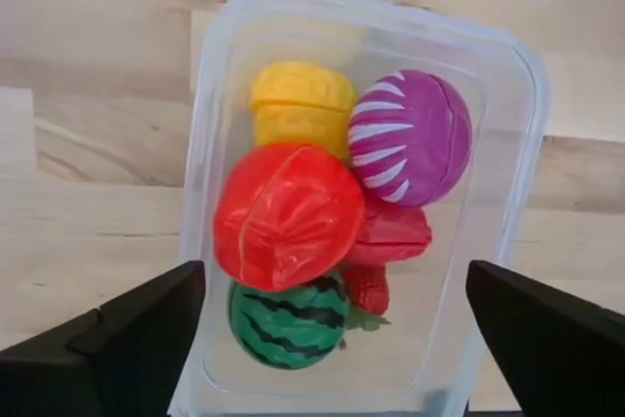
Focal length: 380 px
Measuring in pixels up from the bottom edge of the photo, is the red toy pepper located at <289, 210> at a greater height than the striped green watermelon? yes
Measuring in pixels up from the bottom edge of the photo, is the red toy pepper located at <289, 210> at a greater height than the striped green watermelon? yes
